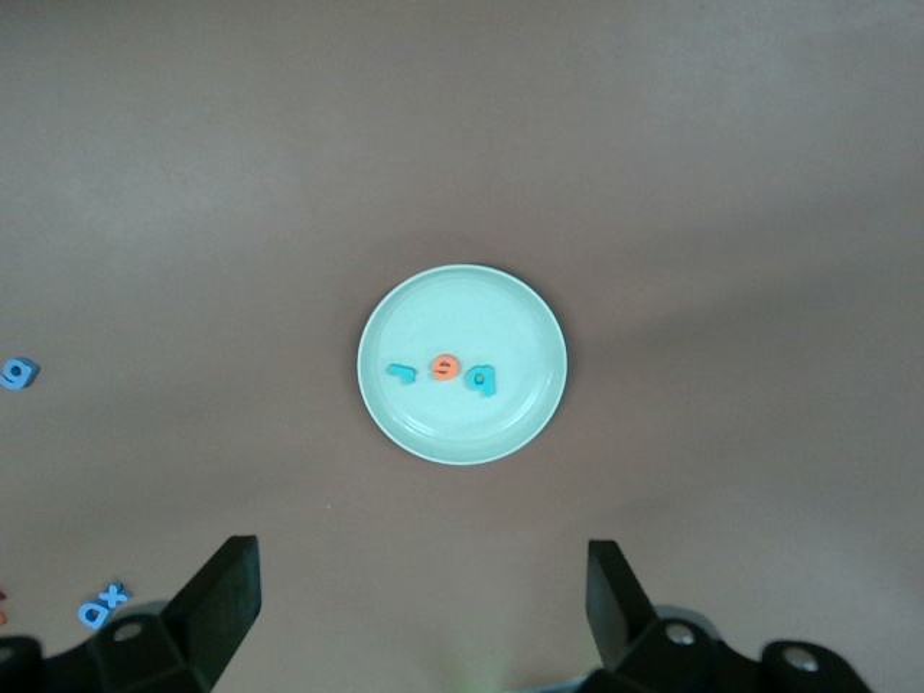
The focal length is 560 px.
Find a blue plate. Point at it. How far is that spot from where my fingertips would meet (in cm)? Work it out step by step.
Where the fingertips would meet: at (428, 552), depth ≈ 16.4 cm
Blue plate: at (464, 357), depth ≈ 54.9 cm
Forward = object depth − fingertip depth = 54.9 − 16.4 = 38.5 cm
Right of the fingertips ≈ 0.9 cm
Down from the fingertips ≈ -5.1 cm
Straight-line distance = √(forward² + right² + down²) = √(38.5² + 0.9² + (-5.1)²) = 38.8 cm
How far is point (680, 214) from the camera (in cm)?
51.7
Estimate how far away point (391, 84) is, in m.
0.48
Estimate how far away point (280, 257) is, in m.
0.52
